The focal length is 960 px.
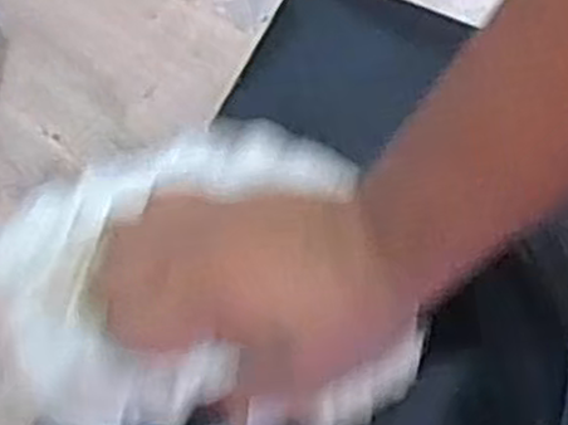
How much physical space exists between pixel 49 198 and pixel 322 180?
123 millimetres

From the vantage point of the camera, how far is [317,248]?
37.5 cm

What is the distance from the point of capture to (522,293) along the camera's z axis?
0.430 m

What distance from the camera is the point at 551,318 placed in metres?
0.428

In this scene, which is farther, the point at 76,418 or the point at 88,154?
the point at 88,154

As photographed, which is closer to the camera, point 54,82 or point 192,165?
point 192,165

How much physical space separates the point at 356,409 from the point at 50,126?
0.219m

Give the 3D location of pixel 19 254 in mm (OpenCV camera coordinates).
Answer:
(-114, 18, 414)

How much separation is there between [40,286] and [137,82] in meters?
0.140

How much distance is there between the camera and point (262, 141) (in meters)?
0.449

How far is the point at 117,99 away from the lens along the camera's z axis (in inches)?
19.59

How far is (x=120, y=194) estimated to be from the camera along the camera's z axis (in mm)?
427

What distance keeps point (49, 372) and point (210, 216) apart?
9.3 cm

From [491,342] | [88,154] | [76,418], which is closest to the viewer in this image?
[76,418]

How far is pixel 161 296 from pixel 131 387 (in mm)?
38

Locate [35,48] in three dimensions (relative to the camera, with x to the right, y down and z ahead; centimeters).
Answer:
(-13.0, -8.6, 51.0)

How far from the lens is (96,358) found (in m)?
0.384

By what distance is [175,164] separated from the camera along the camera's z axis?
441mm

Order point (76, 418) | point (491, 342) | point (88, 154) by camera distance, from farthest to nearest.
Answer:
point (88, 154) > point (491, 342) > point (76, 418)

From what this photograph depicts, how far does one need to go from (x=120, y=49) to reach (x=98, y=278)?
163mm

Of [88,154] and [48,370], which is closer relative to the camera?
[48,370]

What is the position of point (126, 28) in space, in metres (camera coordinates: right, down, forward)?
(-0.084, -0.098, 0.518)

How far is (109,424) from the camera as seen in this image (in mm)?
376
